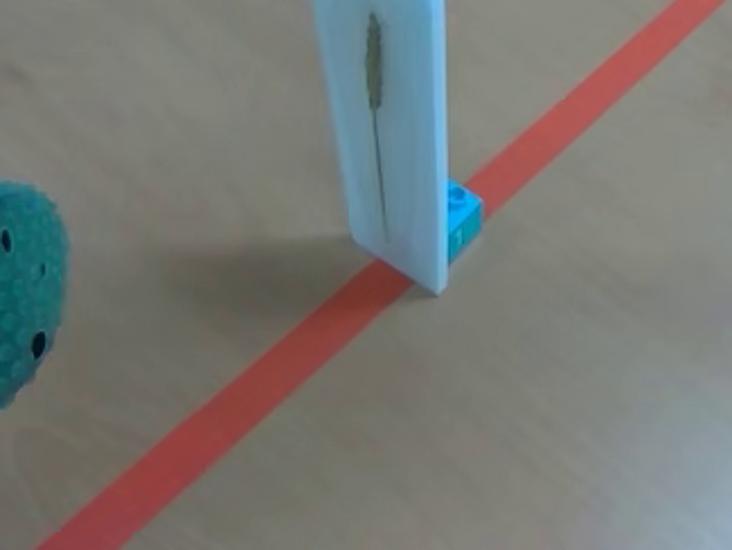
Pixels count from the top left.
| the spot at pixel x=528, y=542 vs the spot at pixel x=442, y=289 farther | the spot at pixel x=442, y=289 |
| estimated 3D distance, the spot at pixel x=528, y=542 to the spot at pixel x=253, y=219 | 17.4 cm |
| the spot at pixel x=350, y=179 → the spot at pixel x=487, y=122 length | 9.3 cm |
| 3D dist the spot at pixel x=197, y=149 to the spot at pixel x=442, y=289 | 13.5 cm |
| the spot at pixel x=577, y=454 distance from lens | 30.9 cm |
